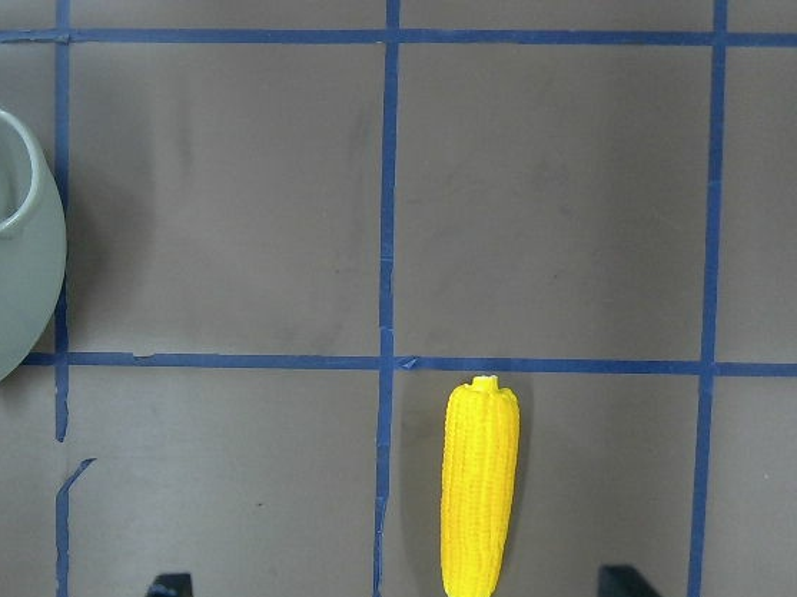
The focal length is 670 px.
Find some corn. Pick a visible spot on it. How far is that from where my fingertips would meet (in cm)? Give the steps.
Where the fingertips would meet: at (391, 585), depth ≈ 16.0 cm
Corn: at (484, 414), depth ≈ 45.2 cm
Forward = object depth - fingertip depth = 45.2 - 16.0 = 29.2 cm
Right of the fingertips ≈ 8.5 cm
Down from the fingertips ≈ -1.1 cm
Total distance = √(forward² + right² + down²) = √(29.2² + 8.5² + (-1.1)²) = 30.4 cm
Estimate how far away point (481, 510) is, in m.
0.456
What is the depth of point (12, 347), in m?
0.435
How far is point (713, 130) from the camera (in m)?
0.479
